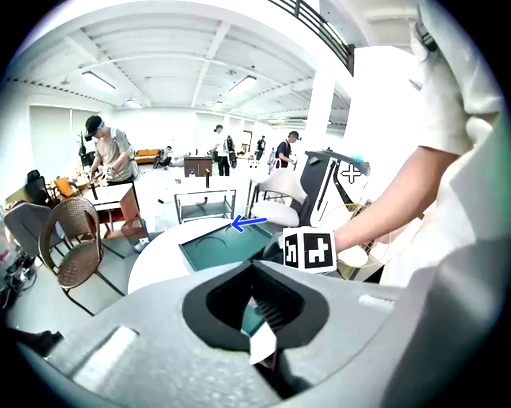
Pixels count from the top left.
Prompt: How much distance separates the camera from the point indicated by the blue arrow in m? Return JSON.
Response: {"result_m": 0.41}

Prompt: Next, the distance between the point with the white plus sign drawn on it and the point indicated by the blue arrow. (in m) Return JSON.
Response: {"result_m": 1.15}

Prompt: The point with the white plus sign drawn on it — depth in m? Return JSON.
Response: {"result_m": 0.90}

